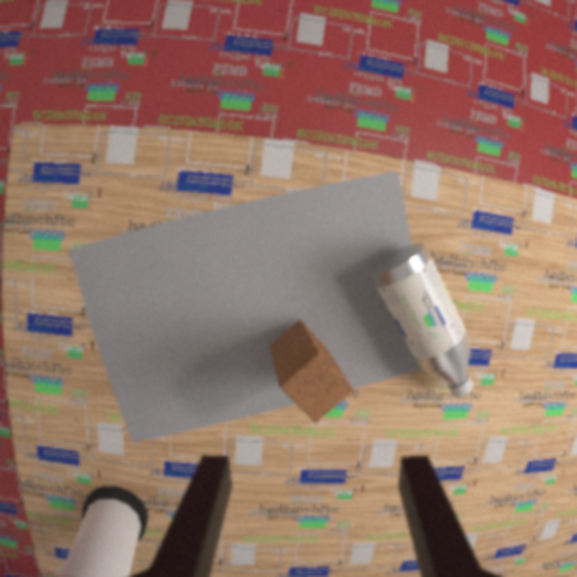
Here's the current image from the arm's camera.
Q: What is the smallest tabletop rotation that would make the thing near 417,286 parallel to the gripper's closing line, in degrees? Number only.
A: 60
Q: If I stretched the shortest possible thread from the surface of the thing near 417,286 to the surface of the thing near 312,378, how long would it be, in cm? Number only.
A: 8.1
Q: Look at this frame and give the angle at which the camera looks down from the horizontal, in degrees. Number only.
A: 79
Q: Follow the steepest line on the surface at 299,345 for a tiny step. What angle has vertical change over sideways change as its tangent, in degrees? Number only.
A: 90
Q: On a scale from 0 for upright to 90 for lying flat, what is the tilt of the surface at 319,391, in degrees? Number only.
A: 90
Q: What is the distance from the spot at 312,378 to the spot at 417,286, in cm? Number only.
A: 15.4
